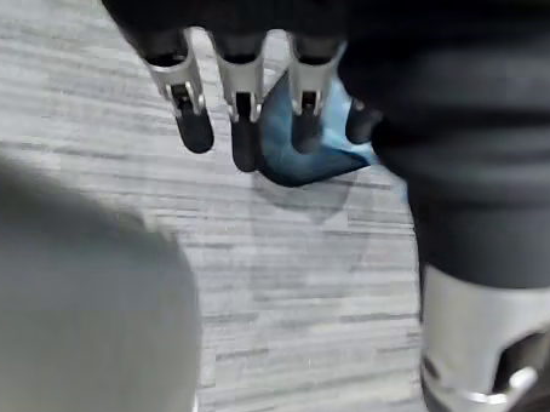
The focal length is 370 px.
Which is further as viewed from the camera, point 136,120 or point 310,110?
point 136,120

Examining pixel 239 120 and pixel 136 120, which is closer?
pixel 239 120

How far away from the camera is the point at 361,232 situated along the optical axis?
2.465ft

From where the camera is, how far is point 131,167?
0.571 metres

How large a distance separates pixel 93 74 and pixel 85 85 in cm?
2.2

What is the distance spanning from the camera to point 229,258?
2.013 ft

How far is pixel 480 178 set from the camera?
47 mm

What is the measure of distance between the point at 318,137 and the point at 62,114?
0.499 meters

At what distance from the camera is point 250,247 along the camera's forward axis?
63.4 centimetres

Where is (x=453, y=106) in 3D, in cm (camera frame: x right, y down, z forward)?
(2.2, -1.2, 4.5)

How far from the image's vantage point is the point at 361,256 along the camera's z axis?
0.743 m

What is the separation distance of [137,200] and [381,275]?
19.59 inches

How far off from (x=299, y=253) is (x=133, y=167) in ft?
1.050

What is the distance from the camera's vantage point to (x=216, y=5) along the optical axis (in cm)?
7.0

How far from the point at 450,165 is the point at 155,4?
6.5cm

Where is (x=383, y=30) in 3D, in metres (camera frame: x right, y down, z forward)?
(0.014, -0.023, 0.048)

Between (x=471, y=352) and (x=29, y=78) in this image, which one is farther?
(x=29, y=78)

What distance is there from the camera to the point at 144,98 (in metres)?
0.597

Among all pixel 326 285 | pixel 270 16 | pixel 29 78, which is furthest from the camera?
pixel 326 285

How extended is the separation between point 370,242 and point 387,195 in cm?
11.7

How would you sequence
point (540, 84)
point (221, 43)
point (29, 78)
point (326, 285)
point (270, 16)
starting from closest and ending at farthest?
1. point (540, 84)
2. point (270, 16)
3. point (221, 43)
4. point (29, 78)
5. point (326, 285)

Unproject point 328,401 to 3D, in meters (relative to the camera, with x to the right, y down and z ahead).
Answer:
(0.101, 0.363, 0.659)

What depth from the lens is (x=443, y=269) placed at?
6.0 cm
